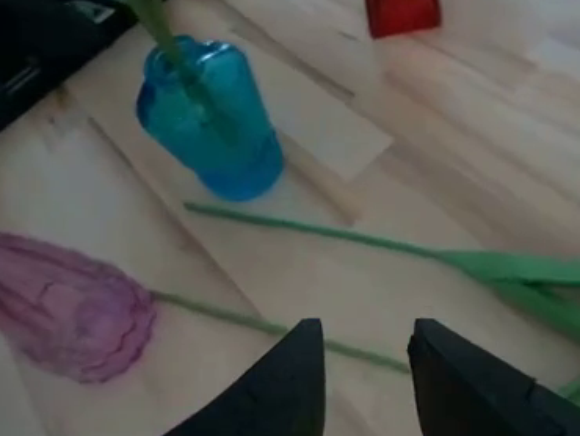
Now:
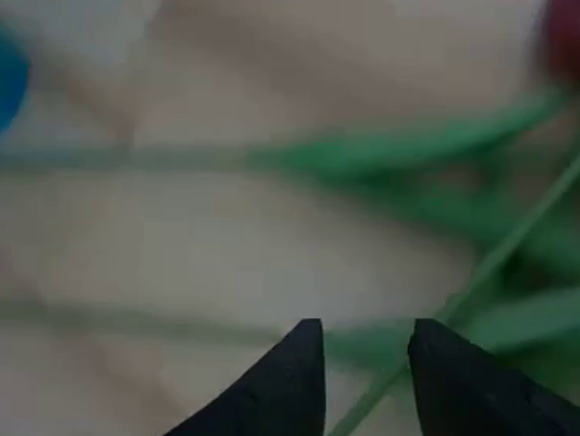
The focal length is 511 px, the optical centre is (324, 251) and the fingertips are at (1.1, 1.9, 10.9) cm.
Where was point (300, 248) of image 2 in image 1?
[462, 322]
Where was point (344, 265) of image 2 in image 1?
[494, 341]
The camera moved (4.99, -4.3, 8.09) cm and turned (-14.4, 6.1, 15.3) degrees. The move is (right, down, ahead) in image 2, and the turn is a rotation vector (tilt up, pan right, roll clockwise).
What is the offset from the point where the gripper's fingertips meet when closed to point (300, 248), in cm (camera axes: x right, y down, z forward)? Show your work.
Same point in image 1: (462, 322)
Lens distortion: small
With the camera's turn undone = (462, 322) rotated by (14.4, -6.1, -15.3) degrees = (402, 163)
Disparity in x = 402 − 300 = 102 px
Pixels from centre = 402 − 324 = 78 px
Depth = (focal length × move right − pixels from centre × move ahead) ÷ disparity = (511 × 4.99 − 78 × 8.09) ÷ 102 = (2549.89 − 631.02) ÷ 102 = 1918.87 ÷ 102 = 18.8 cm
Right of the camera = (x − centre x) × depth ÷ focal length = (300 − 324) × 18.8 ÷ 511 = -0.9 cm
Down from the camera = (y − centre y) × depth ÷ focal length = (248 − 251) × 18.8 ÷ 511 = -0.1 cm
Offset = (right, down, depth) − fingertips = (-0.9, -0.1, 18.8) − (1.1, 1.9, 10.9) = (-2.0, -2.0, 7.9) cm
Is that point where the fingertips would close? no
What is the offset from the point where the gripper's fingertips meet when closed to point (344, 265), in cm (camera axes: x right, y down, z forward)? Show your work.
Same point in image 1: (494, 341)
Lens distortion: small
With the camera's turn undone = (494, 341) rotated by (14.4, -6.1, -15.3) degrees = (436, 173)
Disparity in x = 436 − 344 = 92 px
Pixels from centre = 436 − 324 = 112 px
Depth = (focal length × move right − pixels from centre × move ahead) ÷ disparity = (511 × 4.99 − 112 × 8.09) ÷ 92 = (2549.89 − 906.08) ÷ 92 = 1643.81 ÷ 92 = 17.9 cm
Right of the camera = (x − centre x) × depth ÷ focal length = (344 − 324) × 17.9 ÷ 511 = 0.7 cm
Down from the camera = (y − centre y) × depth ÷ focal length = (265 − 251) × 17.9 ÷ 511 = 0.5 cm
Offset = (right, down, depth) − fingertips = (0.7, 0.5, 17.9) − (1.1, 1.9, 10.9) = (-0.4, -1.4, 7.0) cm
Is that point where the fingertips would close? no
